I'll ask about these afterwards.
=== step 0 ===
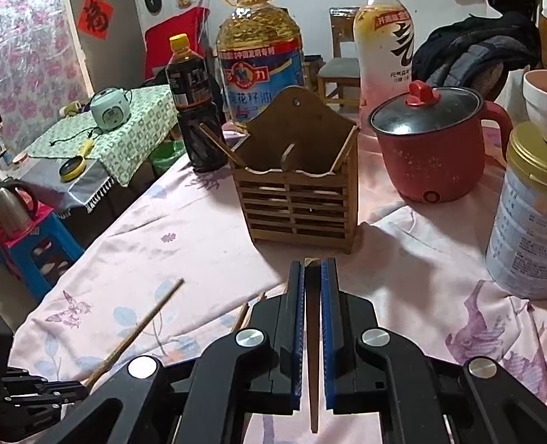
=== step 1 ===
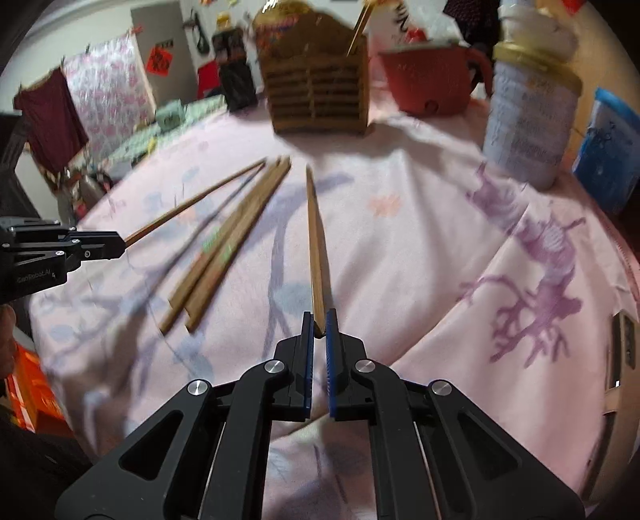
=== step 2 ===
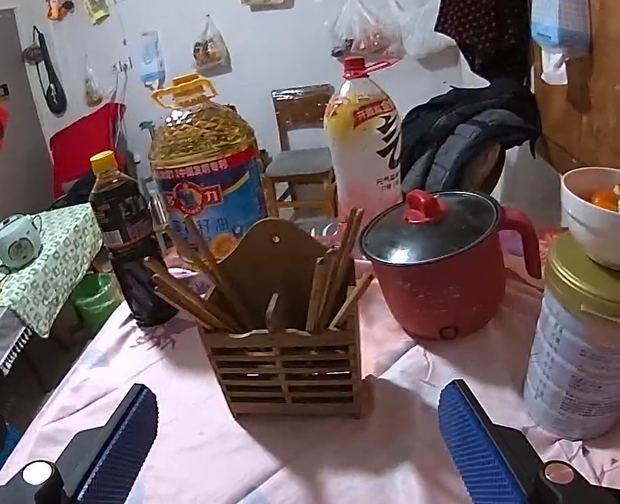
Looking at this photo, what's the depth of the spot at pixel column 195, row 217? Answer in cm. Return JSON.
{"result_cm": 59.9}
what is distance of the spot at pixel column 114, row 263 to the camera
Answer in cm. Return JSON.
{"result_cm": 56.0}
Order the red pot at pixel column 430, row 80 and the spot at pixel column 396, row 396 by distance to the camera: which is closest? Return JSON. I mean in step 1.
{"result": "spot at pixel column 396, row 396"}
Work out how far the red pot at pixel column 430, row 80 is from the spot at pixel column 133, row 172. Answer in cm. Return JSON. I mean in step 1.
{"result_cm": 54.7}
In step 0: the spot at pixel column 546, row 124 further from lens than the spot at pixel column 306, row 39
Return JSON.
{"result": false}
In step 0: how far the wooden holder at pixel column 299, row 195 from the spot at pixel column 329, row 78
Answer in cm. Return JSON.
{"result_cm": 207.1}
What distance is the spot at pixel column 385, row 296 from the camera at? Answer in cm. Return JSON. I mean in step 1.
{"result_cm": 15.4}
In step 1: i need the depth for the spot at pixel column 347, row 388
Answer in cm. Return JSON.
{"result_cm": 7.3}
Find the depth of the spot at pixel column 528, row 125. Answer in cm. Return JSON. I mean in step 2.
{"result_cm": 100.0}
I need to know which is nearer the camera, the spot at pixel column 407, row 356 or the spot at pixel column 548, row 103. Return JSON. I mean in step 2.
{"result": "spot at pixel column 407, row 356"}
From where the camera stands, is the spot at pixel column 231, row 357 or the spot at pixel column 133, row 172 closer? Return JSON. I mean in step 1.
{"result": "spot at pixel column 231, row 357"}
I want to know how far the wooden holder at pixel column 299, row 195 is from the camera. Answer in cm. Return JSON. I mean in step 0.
{"result_cm": 40.6}
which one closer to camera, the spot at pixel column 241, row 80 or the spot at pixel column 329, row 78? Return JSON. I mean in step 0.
{"result": "spot at pixel column 241, row 80"}
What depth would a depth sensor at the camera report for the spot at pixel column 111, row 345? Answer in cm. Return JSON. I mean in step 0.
{"result_cm": 38.3}
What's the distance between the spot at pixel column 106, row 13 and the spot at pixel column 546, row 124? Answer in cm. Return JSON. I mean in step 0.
{"result_cm": 323.5}
